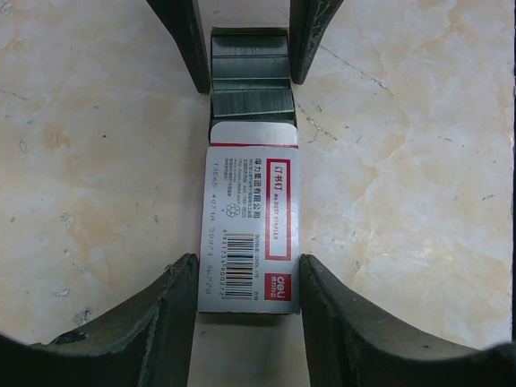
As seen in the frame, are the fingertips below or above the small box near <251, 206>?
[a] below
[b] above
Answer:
a
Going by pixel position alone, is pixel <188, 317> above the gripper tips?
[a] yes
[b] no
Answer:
b
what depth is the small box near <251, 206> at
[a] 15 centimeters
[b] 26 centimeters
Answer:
a
